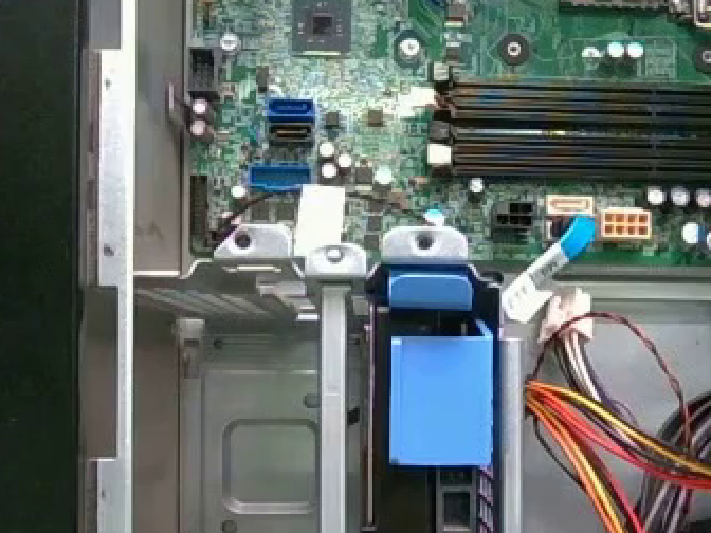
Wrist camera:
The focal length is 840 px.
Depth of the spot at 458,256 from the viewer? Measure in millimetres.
169 mm
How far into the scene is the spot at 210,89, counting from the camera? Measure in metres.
0.31 m
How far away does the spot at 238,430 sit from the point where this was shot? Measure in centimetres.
32 cm
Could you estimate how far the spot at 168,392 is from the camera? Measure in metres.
0.30 m
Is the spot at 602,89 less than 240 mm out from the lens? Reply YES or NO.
NO
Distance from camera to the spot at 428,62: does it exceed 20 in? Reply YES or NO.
NO
